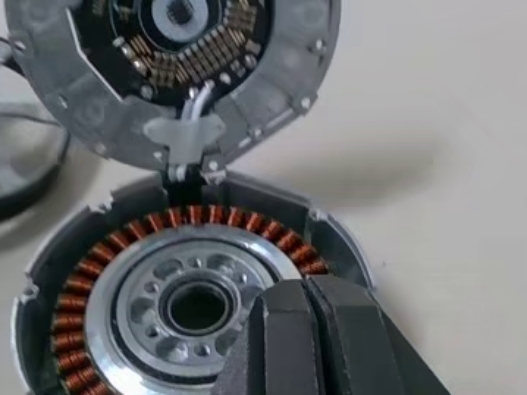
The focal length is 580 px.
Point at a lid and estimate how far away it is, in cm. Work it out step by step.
Position in the image: (175, 6)
Opposite edges: (11, 29), (338, 29)
Apparent size = 338 - 11 = 327 px
True size ≈ 9.1 cm
Depth = focal length × true size / apparent size = 580 × 9.1 / 327 = 16.1 cm
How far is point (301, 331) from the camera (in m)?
0.08
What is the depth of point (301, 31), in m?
0.17
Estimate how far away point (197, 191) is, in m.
0.18
